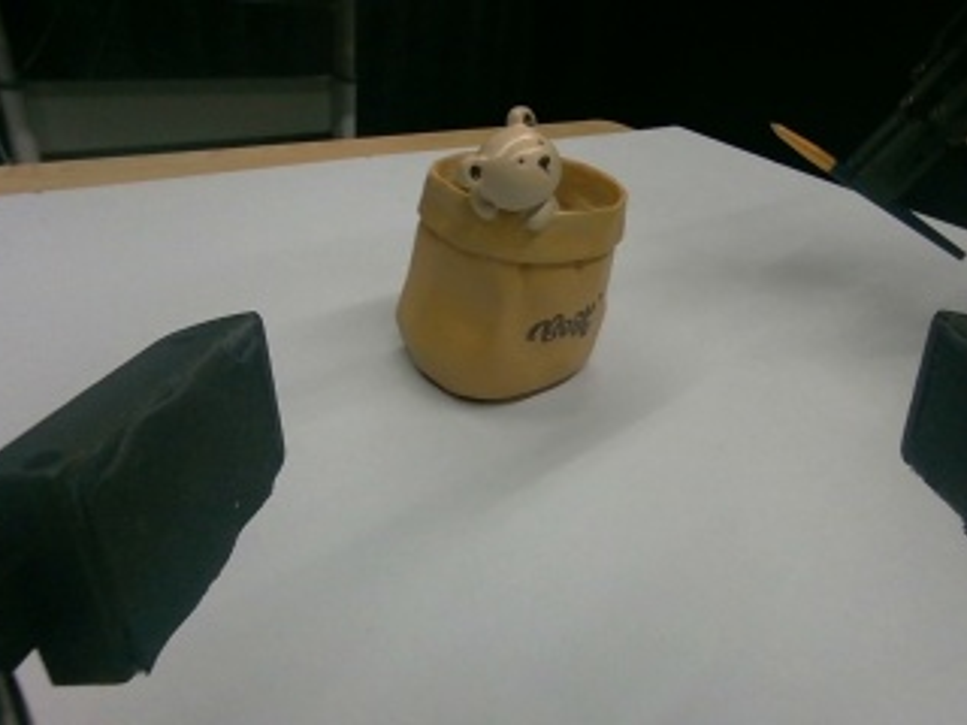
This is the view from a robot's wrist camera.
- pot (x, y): (509, 285)
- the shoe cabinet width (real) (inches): Not visible
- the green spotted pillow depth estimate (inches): Not found
